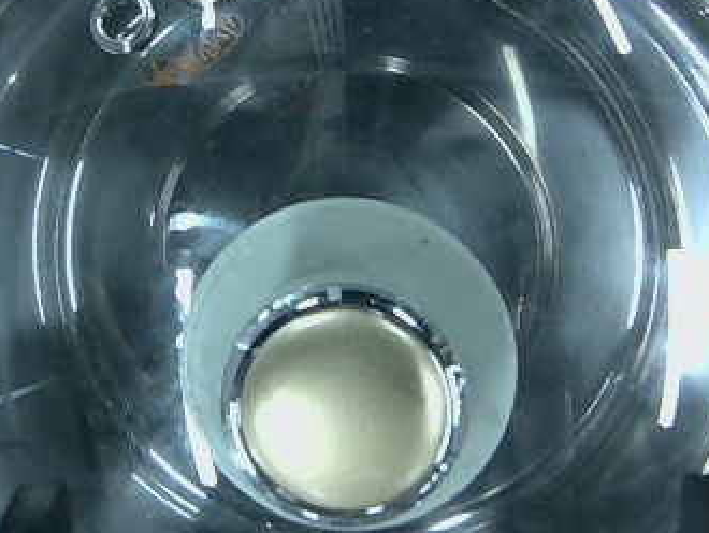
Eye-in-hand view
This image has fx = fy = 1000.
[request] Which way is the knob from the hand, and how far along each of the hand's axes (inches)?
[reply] left 0.1, up 0.3 and forward 0.7
